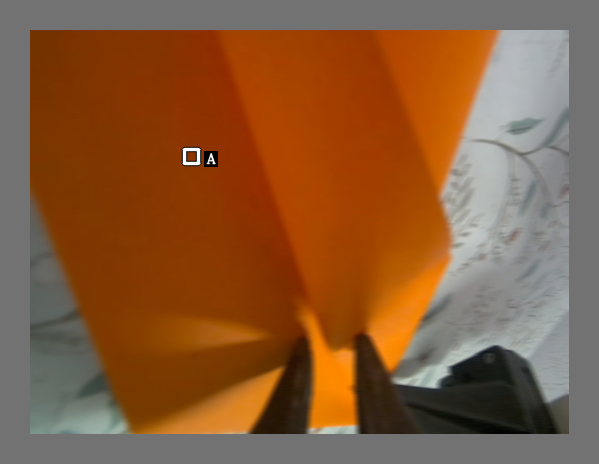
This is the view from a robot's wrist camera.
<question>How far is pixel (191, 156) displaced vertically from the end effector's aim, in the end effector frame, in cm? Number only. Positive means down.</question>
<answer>-7.3</answer>
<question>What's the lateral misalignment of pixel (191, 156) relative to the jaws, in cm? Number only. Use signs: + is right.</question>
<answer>-2.7</answer>
